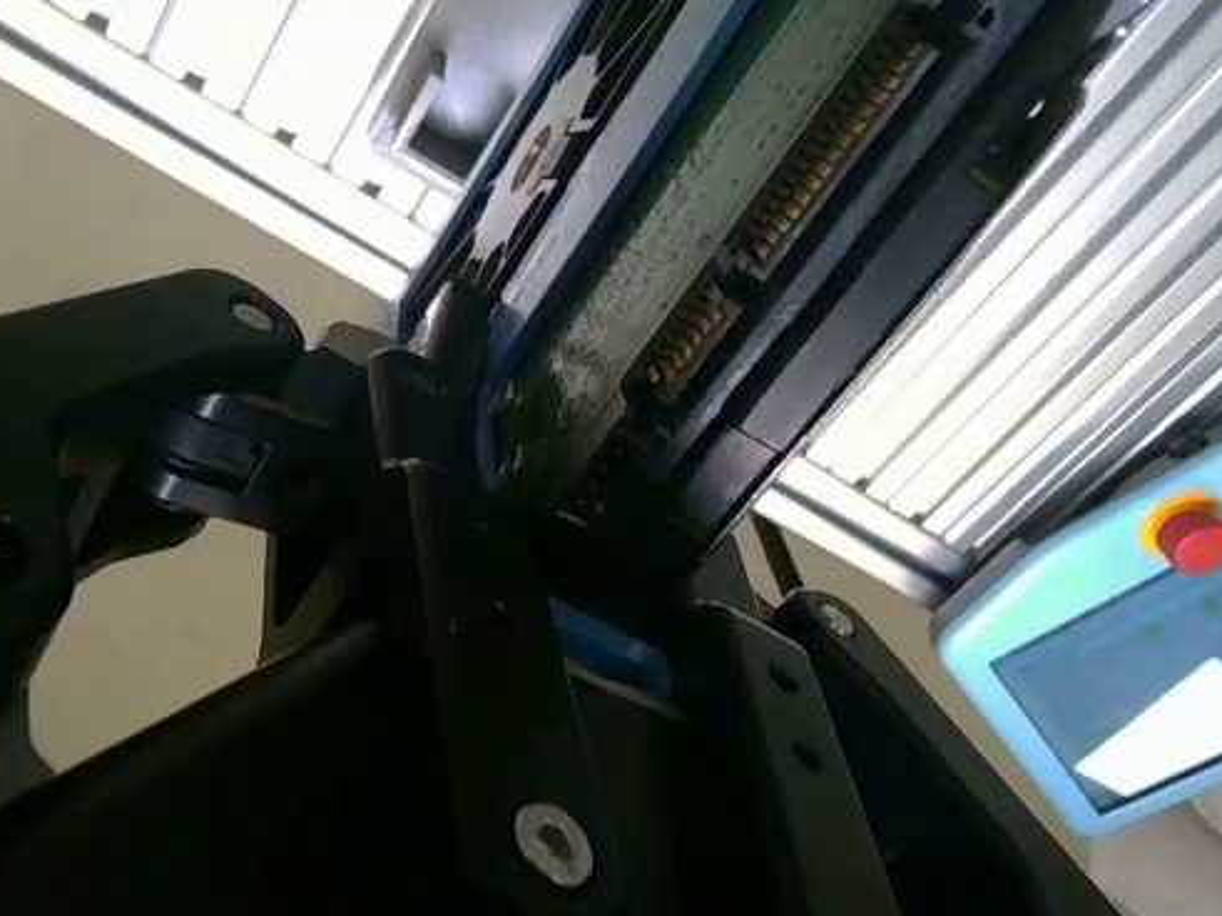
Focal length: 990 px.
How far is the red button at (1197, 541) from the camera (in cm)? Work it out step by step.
Actual size ≈ 2.9 cm
Edge pixels: (1172, 516), (1221, 565)
Size in the image = √((1221 - 1172)² + (565 - 516)²) = 69 px
Depth = focal length × actual size / size in the image = 990 × 2.9 / 69 = 41.6 cm
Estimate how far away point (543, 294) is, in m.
0.13
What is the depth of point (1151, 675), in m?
0.50
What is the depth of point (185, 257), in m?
1.28
